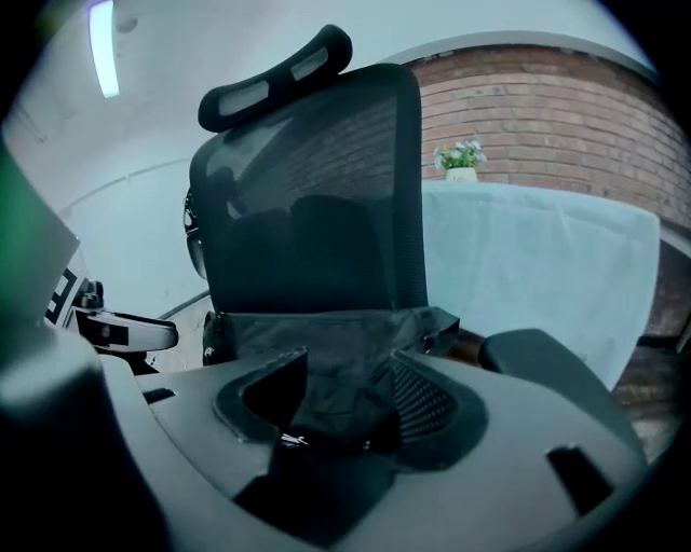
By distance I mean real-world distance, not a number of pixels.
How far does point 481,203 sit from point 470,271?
215 mm

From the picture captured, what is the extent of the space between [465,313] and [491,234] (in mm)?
292

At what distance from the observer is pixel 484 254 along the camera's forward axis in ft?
1.349

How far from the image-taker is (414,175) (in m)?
0.205

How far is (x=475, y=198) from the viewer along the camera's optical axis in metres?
0.375

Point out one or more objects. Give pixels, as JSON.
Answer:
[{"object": "bag", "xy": [324, 335]}]

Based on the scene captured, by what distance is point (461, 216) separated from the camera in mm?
419

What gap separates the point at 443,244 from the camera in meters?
0.485

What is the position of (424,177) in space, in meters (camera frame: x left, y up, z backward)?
(-0.377, 0.458, -0.670)

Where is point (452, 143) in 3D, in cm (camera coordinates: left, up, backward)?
(-46.5, 56.2, -52.0)

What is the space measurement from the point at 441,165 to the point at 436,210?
20.8cm

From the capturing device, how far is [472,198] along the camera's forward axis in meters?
0.381

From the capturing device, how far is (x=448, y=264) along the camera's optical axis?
49.6 centimetres

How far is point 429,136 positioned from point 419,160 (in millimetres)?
648

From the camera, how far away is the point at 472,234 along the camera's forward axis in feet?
1.366
